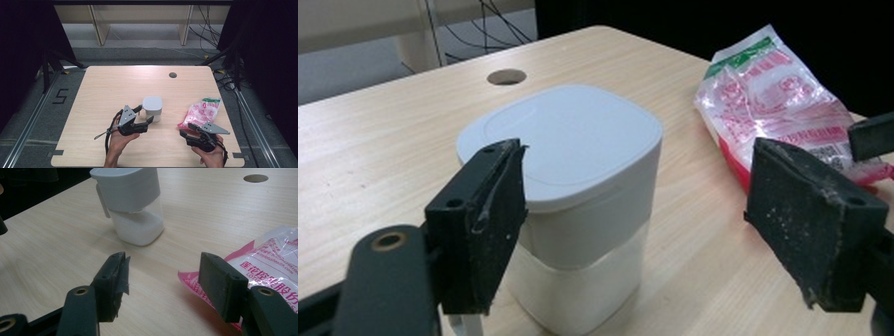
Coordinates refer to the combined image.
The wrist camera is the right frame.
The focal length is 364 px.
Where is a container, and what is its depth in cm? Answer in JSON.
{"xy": [567, 186], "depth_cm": 13.7}
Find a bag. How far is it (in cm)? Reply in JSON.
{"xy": [778, 106], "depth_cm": 34.0}
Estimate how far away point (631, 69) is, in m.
0.51
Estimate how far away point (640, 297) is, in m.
0.22
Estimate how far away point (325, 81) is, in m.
1.81
